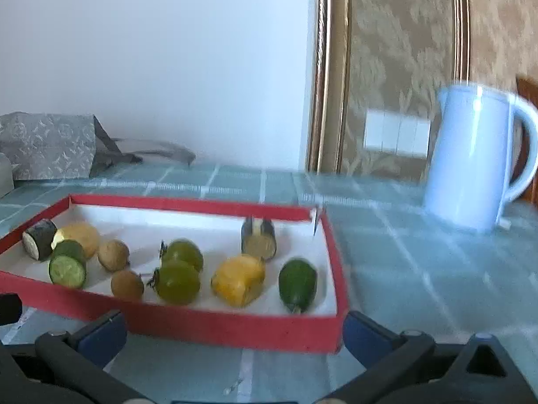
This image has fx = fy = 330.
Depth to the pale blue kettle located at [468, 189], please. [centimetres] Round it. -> approx. 43 centimetres
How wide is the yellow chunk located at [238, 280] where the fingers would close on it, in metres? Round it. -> approx. 0.04 metres
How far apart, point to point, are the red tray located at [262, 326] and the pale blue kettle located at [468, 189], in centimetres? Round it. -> approx. 44 centimetres
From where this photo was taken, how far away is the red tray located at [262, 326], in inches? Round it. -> approx. 8 inches
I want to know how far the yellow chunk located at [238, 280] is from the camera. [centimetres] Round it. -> approx. 26 centimetres
